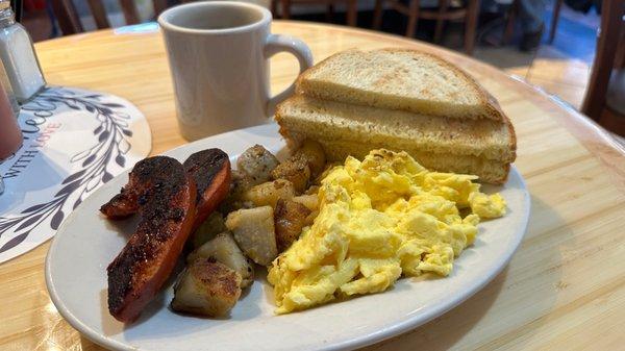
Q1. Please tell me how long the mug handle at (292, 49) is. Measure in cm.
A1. 5.9 cm

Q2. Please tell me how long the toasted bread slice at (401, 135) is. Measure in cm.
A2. 15.9 cm

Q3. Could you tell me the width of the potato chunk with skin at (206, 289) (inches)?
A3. 1.3 in

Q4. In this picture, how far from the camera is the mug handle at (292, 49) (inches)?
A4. 20.2 in

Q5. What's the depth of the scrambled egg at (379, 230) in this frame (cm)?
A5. 36.9 cm

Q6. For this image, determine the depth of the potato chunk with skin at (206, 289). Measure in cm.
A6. 35.0 cm

